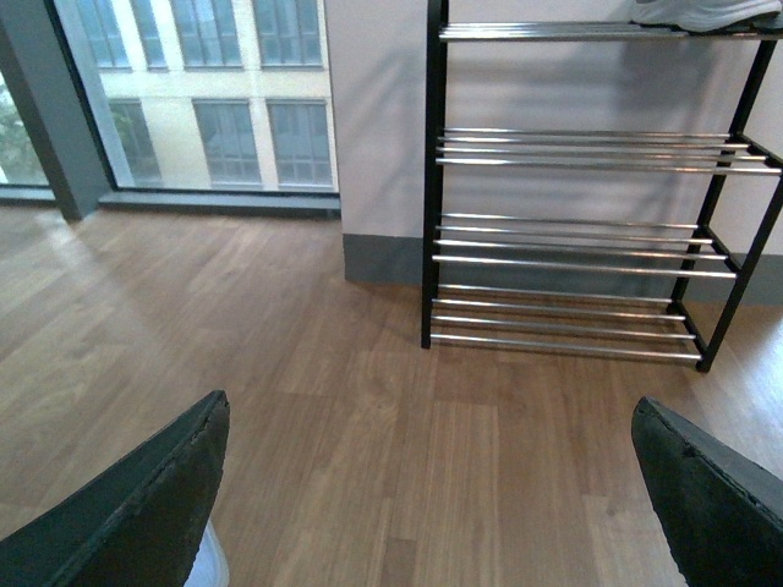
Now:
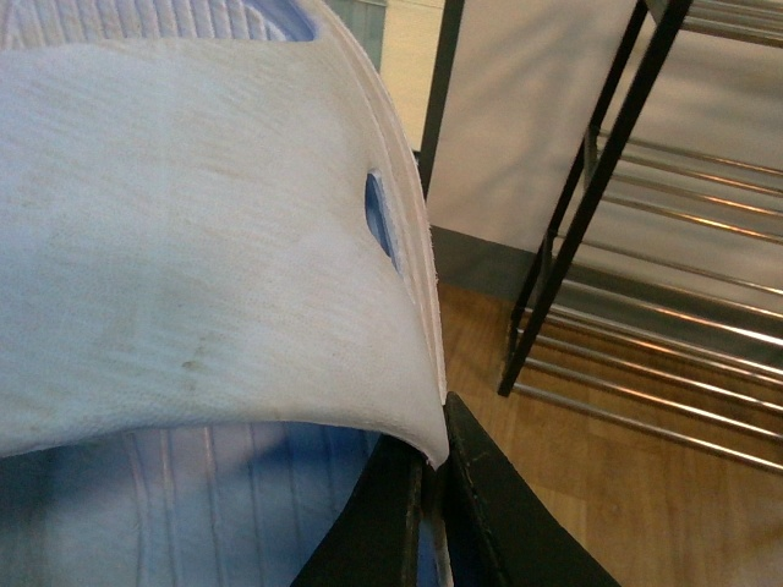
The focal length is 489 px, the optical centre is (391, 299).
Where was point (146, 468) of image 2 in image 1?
hidden
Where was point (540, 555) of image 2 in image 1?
on the gripper
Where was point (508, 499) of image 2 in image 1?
on the gripper
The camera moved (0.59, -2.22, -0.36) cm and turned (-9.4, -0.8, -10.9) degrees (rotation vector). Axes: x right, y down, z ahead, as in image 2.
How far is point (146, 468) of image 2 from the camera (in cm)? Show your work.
Match in image 1: hidden, so can't triangulate
Depth ≈ 12.0 cm
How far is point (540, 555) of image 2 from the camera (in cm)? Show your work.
Match in image 1: it moves with the camera, so can't triangulate
Depth ≈ 6.0 cm
